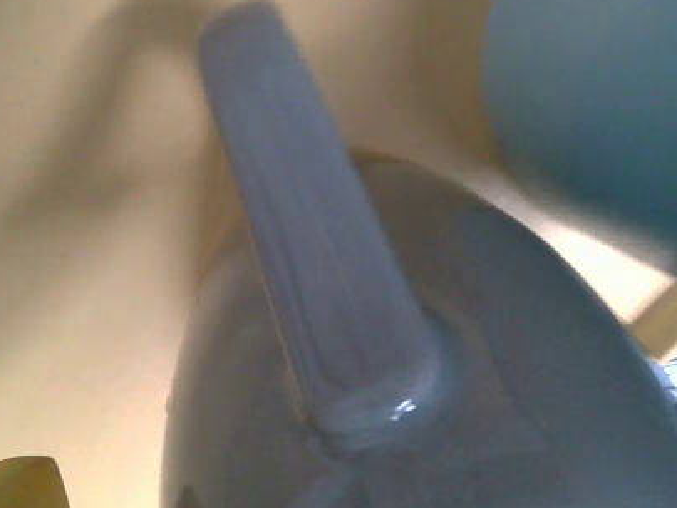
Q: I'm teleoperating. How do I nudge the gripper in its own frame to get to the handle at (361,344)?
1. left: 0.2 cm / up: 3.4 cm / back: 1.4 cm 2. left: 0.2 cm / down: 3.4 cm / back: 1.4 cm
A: 1
